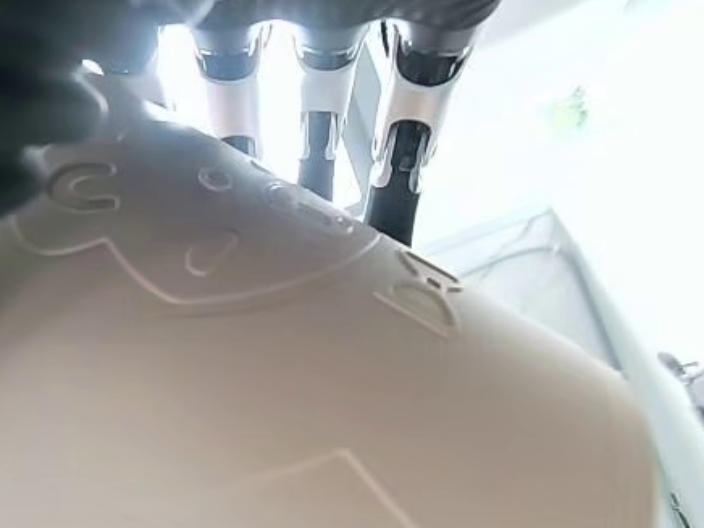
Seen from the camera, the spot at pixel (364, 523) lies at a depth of 7 centimetres.
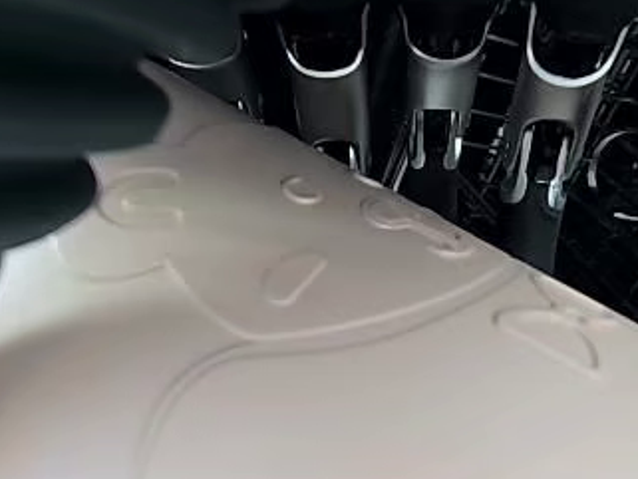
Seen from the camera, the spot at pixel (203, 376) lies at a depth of 8 centimetres.
